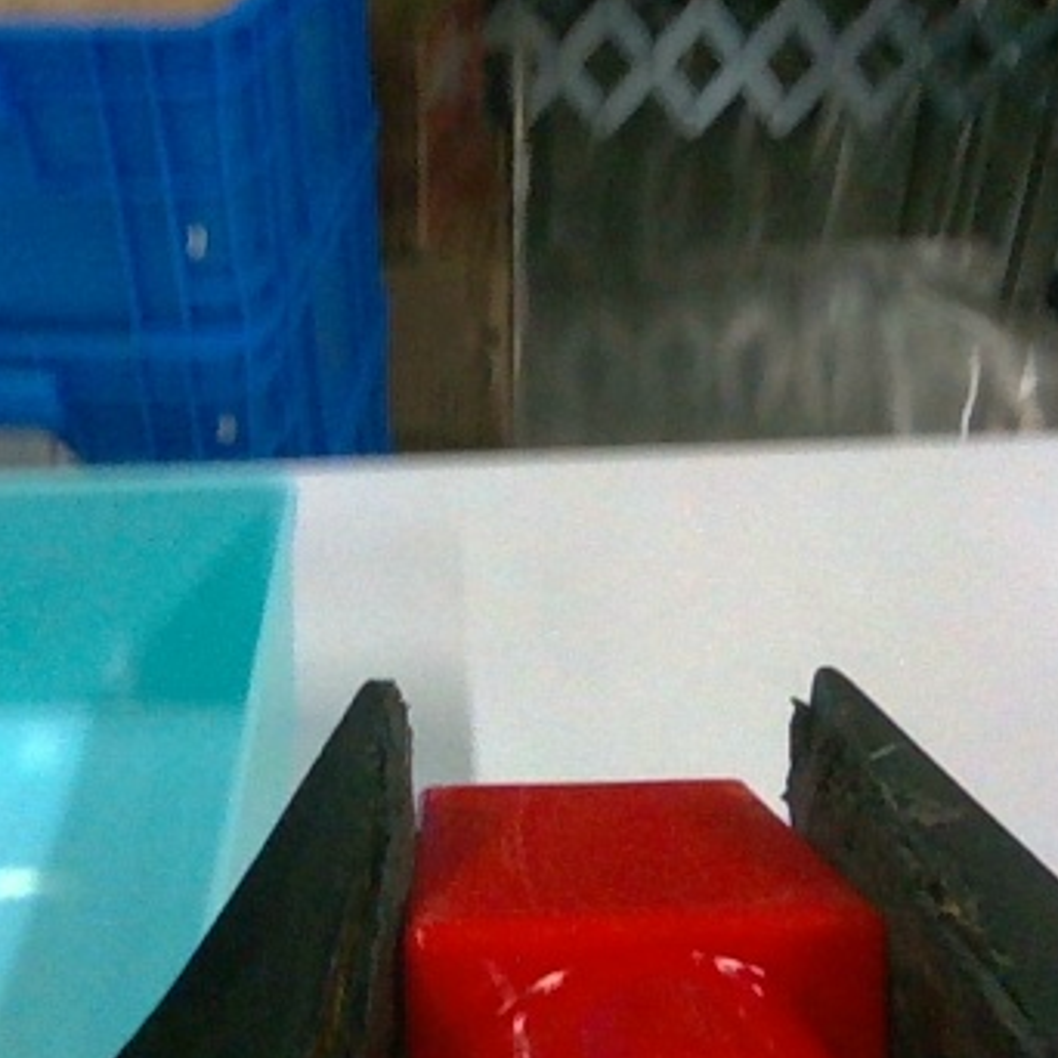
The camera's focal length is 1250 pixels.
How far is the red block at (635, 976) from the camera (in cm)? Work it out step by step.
True span ≈ 3.0 cm
Opposite edges: (406, 976), (886, 976)
Span in the image = 886 - 406 = 480 px
Distance from the camera = focal length · true span / span in the image = 1250 · 3.0 / 480 = 7.8 cm
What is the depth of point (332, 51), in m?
0.796
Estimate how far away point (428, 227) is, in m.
1.056
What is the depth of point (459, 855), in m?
0.086
